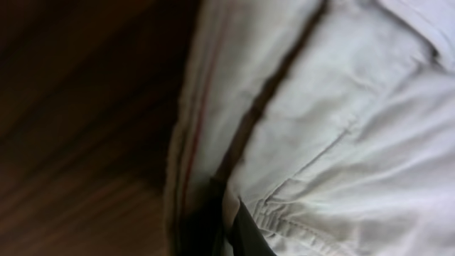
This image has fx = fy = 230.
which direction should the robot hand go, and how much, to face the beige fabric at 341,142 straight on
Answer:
The planar move that aligns the end effector with the beige fabric at 341,142 is 2.2 inches right and 0.7 inches up.
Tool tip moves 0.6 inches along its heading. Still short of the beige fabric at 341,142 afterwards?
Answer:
Yep
